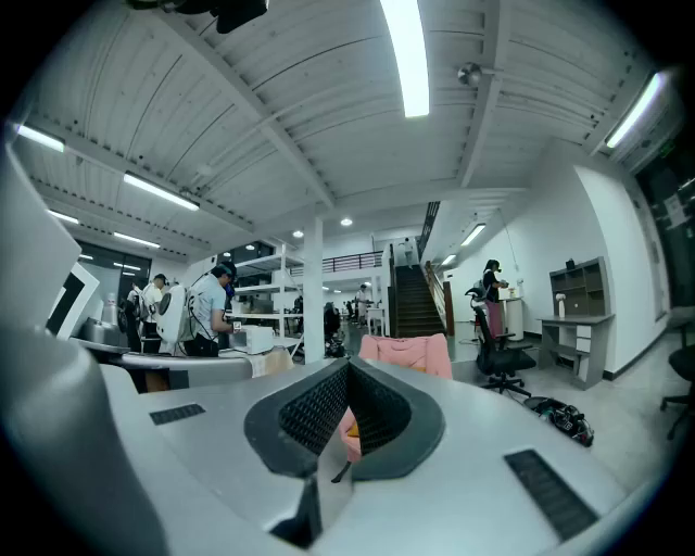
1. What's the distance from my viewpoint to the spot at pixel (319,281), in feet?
Around 8.4ft.
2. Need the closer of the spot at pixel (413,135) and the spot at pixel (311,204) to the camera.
The spot at pixel (413,135).
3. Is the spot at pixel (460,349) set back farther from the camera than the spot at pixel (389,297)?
No.
